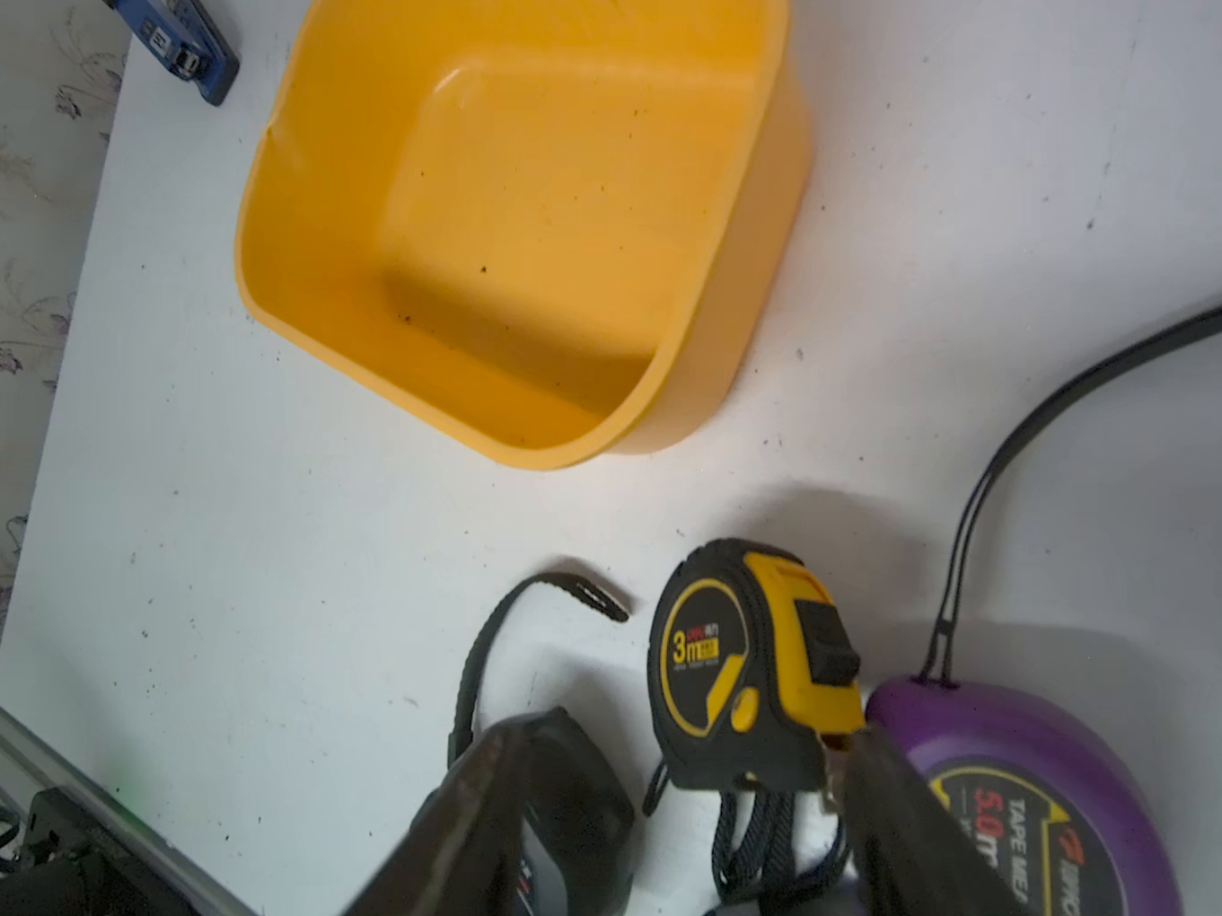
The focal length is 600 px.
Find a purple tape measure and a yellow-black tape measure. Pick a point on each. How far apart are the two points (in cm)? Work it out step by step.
Purple tape measure: pixel (1023, 771), depth ≈ 13.4 cm
Yellow-black tape measure: pixel (753, 663), depth ≈ 14.6 cm
Difference in the image plane ≈ 6.1 cm
Depth difference = 14.6 − 13.4 = 1.2 cm
Total distance = √(difference in the image plane² + depth difference²) = √(6.1² + 1.2²) = 6.2 cm
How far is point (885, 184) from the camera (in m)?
0.20
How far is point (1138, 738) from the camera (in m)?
0.15
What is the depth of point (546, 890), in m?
0.17
